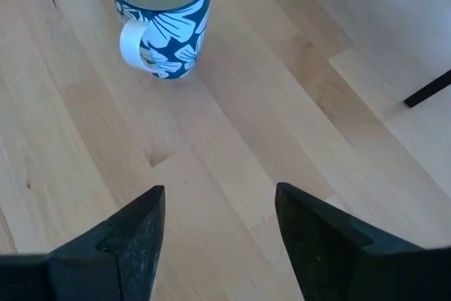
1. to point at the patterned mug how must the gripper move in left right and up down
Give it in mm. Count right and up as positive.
-39, +65
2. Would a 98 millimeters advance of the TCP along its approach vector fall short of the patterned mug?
Yes
